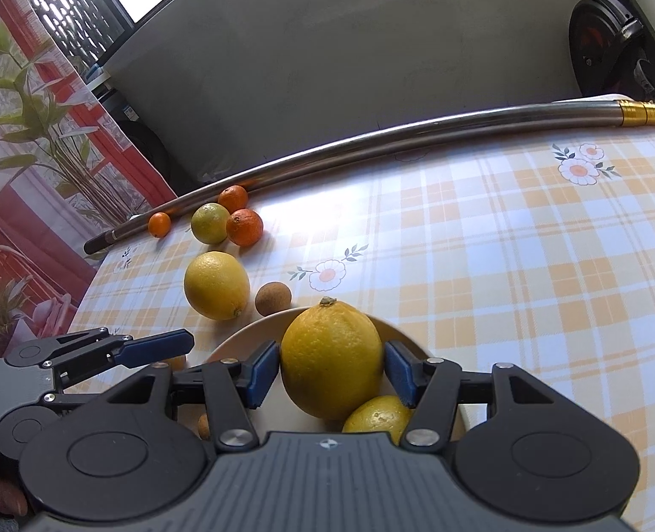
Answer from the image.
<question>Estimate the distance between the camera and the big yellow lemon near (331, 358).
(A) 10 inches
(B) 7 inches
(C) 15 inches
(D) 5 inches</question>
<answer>D</answer>
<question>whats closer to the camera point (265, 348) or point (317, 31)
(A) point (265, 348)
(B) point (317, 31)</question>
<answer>A</answer>
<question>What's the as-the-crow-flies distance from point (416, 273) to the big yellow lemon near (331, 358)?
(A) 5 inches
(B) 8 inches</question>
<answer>A</answer>
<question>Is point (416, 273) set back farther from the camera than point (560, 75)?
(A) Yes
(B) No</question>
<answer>B</answer>
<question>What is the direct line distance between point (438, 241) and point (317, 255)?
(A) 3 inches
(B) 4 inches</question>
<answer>B</answer>
